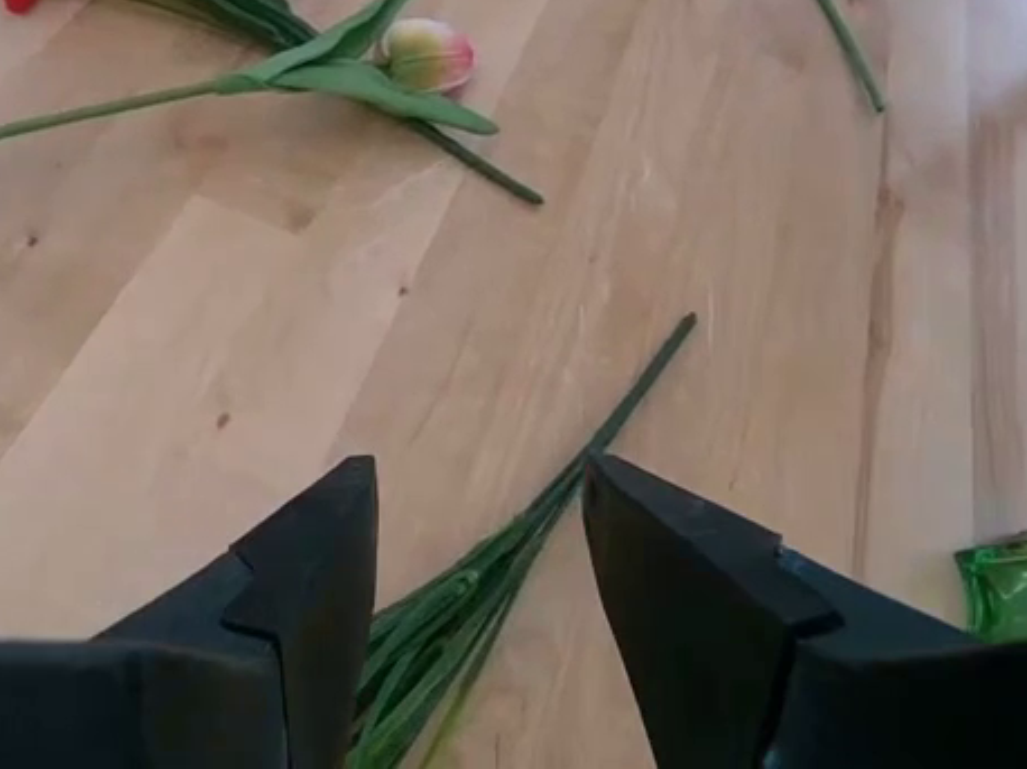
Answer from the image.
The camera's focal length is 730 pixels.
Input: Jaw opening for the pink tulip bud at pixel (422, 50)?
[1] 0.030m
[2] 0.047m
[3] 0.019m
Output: 1
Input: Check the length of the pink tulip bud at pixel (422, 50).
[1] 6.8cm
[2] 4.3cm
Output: 2
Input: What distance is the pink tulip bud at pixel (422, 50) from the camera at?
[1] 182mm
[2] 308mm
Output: 2
